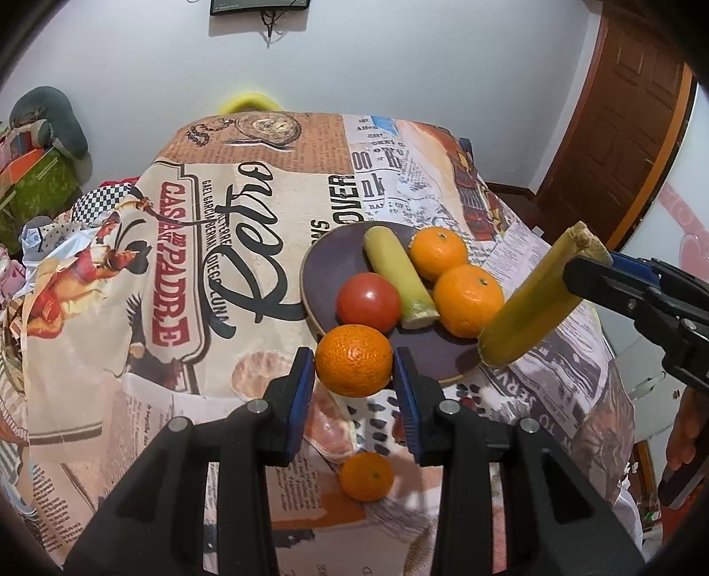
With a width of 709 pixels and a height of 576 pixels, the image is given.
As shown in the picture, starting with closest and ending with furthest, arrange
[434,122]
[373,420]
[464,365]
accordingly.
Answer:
[373,420] → [464,365] → [434,122]

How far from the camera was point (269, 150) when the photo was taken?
0.391m

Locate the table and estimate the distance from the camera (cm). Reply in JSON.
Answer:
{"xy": [213, 248], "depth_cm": 26.0}

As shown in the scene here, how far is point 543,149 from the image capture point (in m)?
1.559

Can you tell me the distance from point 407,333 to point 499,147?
1842 millimetres

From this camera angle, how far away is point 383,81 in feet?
3.383

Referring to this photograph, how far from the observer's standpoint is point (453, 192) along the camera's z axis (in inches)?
15.99

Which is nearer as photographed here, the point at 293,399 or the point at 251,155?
the point at 293,399

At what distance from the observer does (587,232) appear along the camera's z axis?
0.093 m

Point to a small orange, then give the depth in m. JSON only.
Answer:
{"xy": [368, 476], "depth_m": 0.133}

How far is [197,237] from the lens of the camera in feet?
0.911

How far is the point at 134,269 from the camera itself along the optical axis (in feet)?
0.681

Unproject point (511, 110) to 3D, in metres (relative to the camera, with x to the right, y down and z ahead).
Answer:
(0.992, -1.113, 1.260)

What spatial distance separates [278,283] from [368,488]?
18.8 cm

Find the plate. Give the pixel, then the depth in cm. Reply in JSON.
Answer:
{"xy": [325, 262], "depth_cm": 25.8}

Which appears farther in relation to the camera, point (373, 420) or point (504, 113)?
point (504, 113)

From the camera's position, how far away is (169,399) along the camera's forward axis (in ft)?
0.516

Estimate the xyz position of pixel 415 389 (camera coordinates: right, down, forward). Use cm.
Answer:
(2.1, 3.6, 8.8)

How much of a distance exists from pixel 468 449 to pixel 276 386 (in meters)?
0.067

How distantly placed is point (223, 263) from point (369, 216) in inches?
7.71
